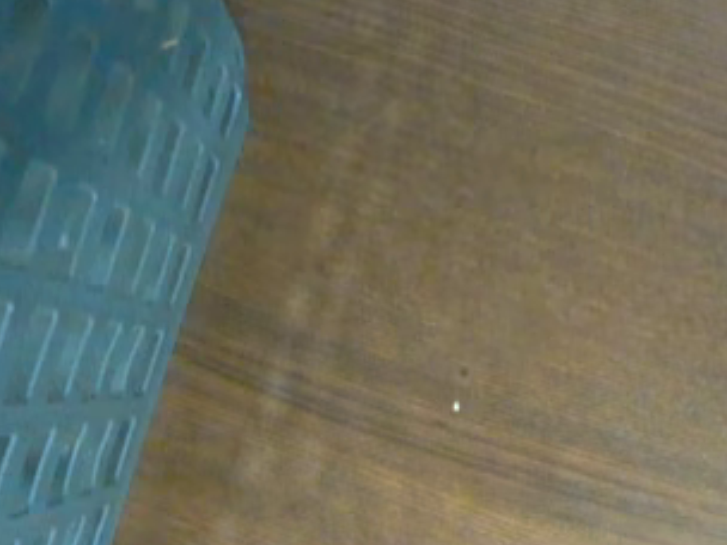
[INFO] farther from camera (the point at column 39, row 419 vs the point at column 285, row 450): point at column 285, row 450
[INFO] camera depth of the point at column 237, row 65 (inches): 14
[INFO] the point at column 190, row 326 distance to camera (inches): 15
[INFO] d(the point at column 39, row 419, the point at column 237, row 65) (inches): 7
